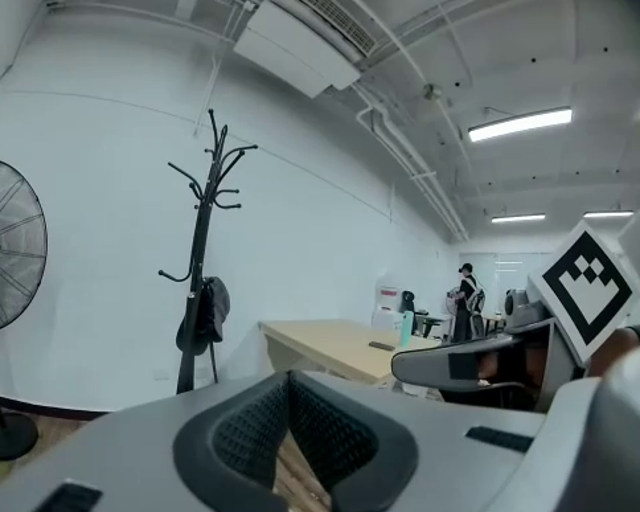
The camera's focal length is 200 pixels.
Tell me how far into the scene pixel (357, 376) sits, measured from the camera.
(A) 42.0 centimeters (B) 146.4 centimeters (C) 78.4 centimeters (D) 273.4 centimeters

C

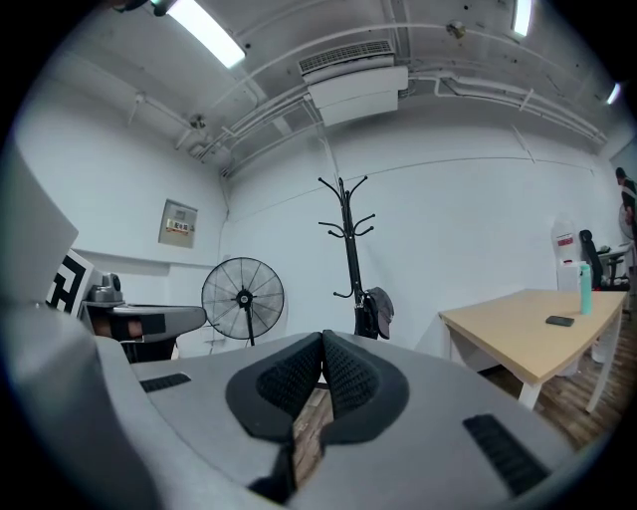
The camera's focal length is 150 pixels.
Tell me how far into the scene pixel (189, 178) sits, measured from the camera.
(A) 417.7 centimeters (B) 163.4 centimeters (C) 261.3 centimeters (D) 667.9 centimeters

B

